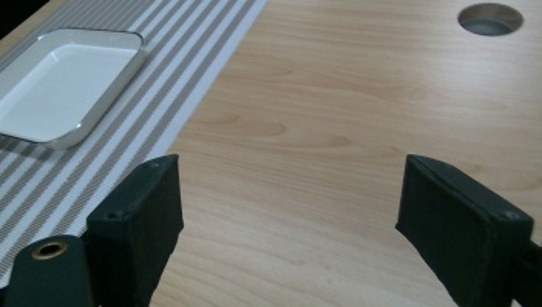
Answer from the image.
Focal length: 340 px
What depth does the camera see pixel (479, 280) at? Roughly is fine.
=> 3 inches.
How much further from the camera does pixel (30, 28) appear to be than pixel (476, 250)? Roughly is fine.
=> 14 inches.
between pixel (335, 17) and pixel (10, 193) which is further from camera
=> Pixel (335, 17).
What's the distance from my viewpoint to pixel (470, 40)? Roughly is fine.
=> 11 inches.
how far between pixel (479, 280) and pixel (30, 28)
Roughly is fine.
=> 22 inches.
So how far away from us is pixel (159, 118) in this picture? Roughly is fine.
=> 11 inches.
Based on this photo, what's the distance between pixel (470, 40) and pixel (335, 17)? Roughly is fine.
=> 5 inches.
